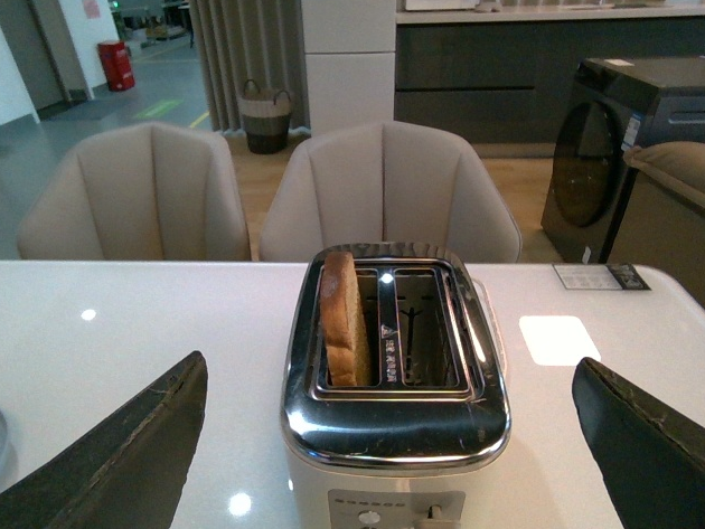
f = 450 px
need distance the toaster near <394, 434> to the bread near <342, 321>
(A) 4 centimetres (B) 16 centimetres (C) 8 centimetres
C
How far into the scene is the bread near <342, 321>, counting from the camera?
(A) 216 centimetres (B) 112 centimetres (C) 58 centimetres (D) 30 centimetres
D
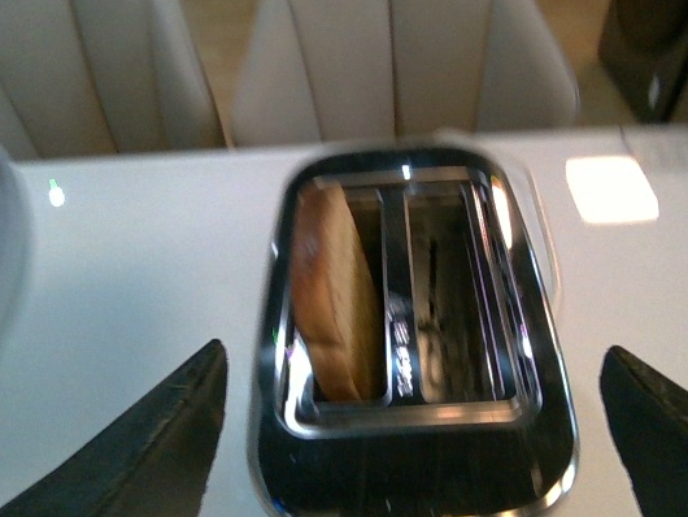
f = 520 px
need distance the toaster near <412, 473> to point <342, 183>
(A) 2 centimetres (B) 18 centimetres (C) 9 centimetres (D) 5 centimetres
B
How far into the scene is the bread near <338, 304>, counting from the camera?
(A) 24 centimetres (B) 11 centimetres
A
